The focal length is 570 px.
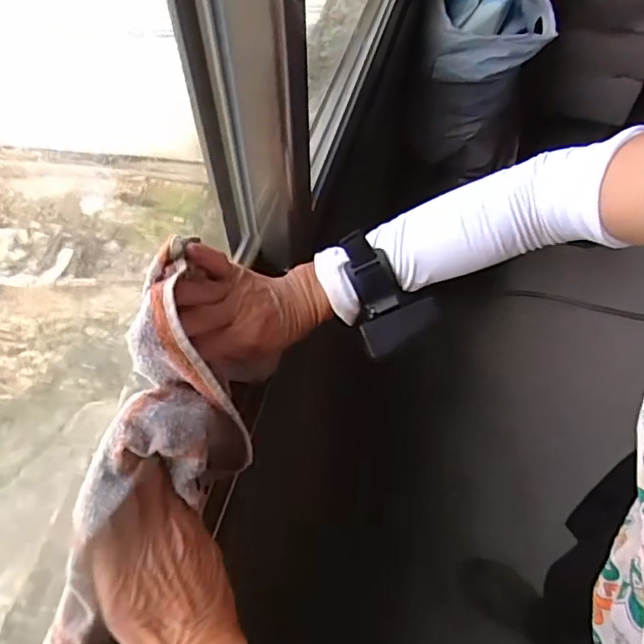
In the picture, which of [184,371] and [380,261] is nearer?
[184,371]

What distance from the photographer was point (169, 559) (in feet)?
1.275

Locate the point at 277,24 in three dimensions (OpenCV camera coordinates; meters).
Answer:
(-0.031, -0.202, 0.374)

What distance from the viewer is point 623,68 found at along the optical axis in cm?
158.4

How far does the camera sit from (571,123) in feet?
5.492

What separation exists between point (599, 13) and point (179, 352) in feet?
5.166

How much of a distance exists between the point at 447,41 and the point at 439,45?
58 mm

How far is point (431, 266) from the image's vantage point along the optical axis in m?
0.460

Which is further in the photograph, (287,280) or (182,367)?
(287,280)

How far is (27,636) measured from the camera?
1.661 feet

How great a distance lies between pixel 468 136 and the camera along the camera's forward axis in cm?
119.5

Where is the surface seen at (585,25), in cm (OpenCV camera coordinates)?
(69.8, -78.5, 145.1)

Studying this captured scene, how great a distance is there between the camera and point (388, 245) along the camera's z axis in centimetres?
46.8

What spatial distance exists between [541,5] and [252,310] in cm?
97.3

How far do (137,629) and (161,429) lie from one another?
0.404 ft

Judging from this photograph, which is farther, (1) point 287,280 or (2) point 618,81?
(2) point 618,81

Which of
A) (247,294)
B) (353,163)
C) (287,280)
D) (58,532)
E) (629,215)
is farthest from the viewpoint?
(353,163)

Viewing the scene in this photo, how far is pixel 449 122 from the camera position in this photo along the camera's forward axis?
1.169 m

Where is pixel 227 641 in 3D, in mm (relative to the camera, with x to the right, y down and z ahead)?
(-60, 200, 374)

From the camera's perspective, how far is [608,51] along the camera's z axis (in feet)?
5.035

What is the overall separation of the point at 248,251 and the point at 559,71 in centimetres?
136.8

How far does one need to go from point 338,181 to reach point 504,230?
84.2cm

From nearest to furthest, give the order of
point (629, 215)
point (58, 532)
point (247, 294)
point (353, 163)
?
1. point (629, 215)
2. point (247, 294)
3. point (58, 532)
4. point (353, 163)
